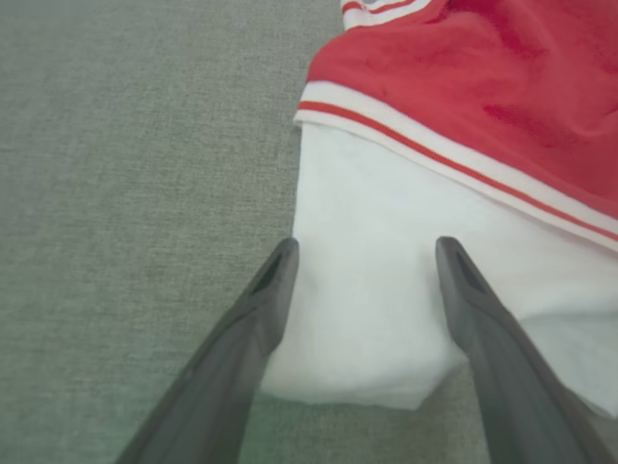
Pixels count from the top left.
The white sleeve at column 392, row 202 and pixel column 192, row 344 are 8.2 cm apart.
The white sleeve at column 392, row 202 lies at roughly 12.6 cm from the camera.
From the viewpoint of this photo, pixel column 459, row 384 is 10.0 cm away.
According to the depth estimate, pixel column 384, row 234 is 12.0 cm from the camera.
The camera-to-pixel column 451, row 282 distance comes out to 8.6 cm.
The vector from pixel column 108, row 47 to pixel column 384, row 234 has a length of 15.6 cm.
